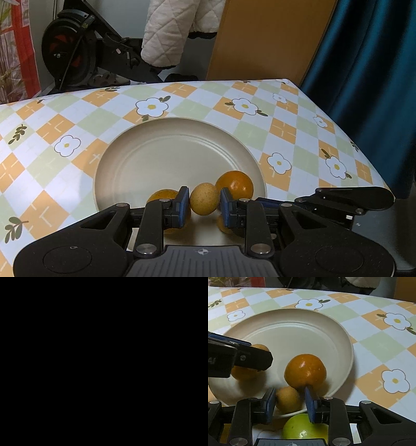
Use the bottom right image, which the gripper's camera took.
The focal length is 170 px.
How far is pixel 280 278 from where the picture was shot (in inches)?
51.91

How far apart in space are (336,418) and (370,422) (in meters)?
0.016

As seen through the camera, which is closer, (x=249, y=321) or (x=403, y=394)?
(x=403, y=394)

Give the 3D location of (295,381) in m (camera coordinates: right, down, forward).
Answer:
(-0.016, 0.019, 0.163)

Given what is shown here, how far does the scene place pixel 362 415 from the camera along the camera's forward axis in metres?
0.088

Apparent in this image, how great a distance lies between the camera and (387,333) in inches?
10.88

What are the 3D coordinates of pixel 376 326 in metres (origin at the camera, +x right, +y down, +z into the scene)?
(0.115, -0.060, 0.291)

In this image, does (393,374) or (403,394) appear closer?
(403,394)

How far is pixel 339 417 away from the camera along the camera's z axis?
0.082 metres

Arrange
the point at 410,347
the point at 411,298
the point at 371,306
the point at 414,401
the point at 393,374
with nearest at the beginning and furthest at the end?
1. the point at 414,401
2. the point at 393,374
3. the point at 410,347
4. the point at 371,306
5. the point at 411,298

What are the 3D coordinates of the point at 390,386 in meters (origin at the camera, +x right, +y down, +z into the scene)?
(0.101, 0.032, 0.205)

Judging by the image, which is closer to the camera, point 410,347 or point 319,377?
point 319,377

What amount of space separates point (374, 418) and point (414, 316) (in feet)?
1.067

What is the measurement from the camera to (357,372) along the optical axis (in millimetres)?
224

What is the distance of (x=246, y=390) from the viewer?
0.206 metres

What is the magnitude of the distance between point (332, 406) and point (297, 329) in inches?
7.86

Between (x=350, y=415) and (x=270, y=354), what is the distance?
0.090 metres

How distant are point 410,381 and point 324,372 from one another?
0.418ft

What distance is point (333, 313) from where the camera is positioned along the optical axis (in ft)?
1.065

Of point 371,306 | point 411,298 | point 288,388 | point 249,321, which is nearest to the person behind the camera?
point 288,388

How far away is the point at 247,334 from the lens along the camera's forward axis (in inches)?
10.57

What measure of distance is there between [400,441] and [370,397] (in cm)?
14.9

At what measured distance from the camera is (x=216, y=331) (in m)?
0.305
